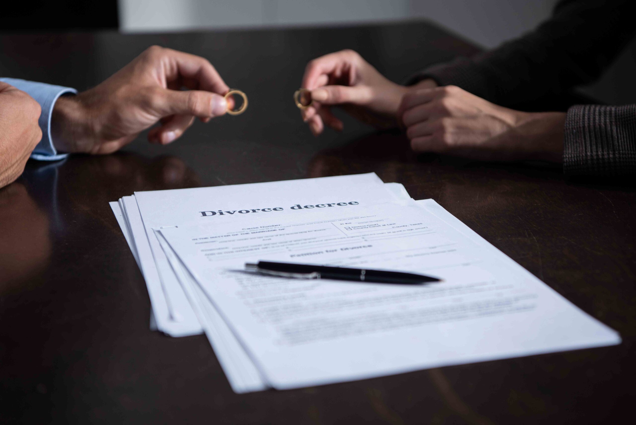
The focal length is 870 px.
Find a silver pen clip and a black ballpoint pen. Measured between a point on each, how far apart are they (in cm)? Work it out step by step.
Silver pen clip: at (280, 273), depth: about 57.7 cm
Black ballpoint pen: at (336, 273), depth: about 57.4 cm
Difference in the image plane: about 3.7 cm
Depth difference = 57.7 - 57.4 = 0.3 cm
Distance = sqrt(difference in the image plane^2 + depth difference^2) = sqrt(3.7^2 + 0.3^2) = 3.7 cm
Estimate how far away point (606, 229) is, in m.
0.666
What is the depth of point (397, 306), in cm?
54.7
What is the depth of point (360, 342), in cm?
51.8
